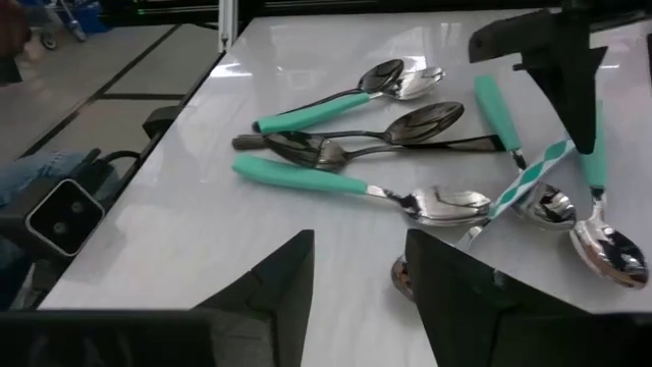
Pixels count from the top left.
Input: how much farther is point (126, 96) compared to point (294, 95)
In cm, please.
Output: 182 centimetres
Input: how much farther is point (382, 72) compared to point (552, 46)
In cm, please.
Output: 13 centimetres
Input: how much farther is point (403, 55) compared to point (557, 216)
In cm, please.
Output: 19 centimetres
Input: How far off is point (627, 34) from whoever took this picture in cm?
Output: 38 centimetres
Input: Distance between point (294, 95) and point (126, 96) please
In cm, please.
Output: 228 centimetres
Input: Based on this photo, what's the distance between point (403, 55) and point (627, 34) in cm?
Output: 26 centimetres
